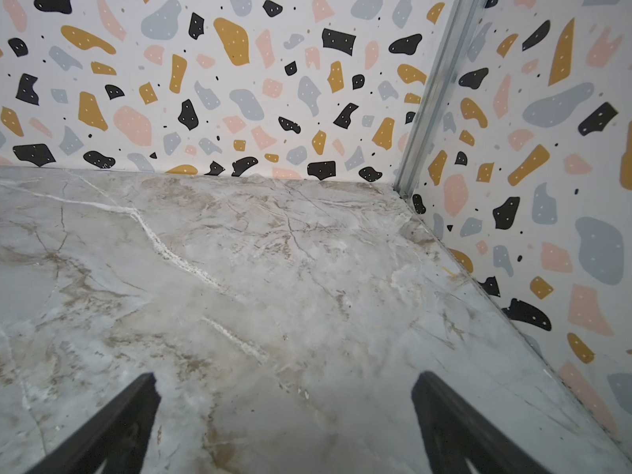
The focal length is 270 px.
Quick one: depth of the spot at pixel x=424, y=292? That's 30.2cm.
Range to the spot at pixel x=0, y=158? Its depth is about 38.9cm.
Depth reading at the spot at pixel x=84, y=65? 35.5cm.
